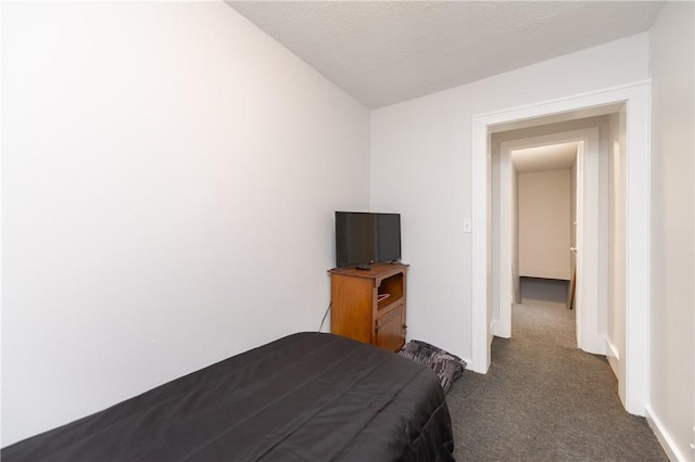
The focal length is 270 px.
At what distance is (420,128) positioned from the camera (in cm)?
261

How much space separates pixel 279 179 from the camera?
190 cm

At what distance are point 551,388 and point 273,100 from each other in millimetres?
2936

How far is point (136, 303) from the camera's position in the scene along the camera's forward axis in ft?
3.98

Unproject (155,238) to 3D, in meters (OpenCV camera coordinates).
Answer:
(-0.90, 0.03, 1.27)

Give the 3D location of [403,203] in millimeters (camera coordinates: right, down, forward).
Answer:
(563, -279, 2729)

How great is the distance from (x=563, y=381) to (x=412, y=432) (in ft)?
6.32

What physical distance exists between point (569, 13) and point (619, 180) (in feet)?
4.07

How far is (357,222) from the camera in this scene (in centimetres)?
234

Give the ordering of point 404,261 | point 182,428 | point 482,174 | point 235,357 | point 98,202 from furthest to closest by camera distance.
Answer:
point 404,261, point 482,174, point 235,357, point 98,202, point 182,428

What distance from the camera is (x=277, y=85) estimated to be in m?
1.88

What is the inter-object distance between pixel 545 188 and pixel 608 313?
3832 millimetres

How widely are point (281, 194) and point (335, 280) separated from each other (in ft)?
2.84

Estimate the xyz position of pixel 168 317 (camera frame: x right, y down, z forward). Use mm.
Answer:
(-872, 422, 1324)

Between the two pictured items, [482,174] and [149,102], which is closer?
[149,102]

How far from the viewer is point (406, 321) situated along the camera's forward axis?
273cm

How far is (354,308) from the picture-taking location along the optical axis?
86.7 inches

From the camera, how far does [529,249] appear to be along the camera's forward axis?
19.2 ft

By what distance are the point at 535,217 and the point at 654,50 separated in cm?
470

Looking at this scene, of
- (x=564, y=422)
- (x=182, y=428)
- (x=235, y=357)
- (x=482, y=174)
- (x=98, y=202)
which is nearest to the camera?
(x=182, y=428)

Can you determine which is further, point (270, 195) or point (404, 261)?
point (404, 261)

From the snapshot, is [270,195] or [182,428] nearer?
[182,428]

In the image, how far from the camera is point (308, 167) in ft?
7.07
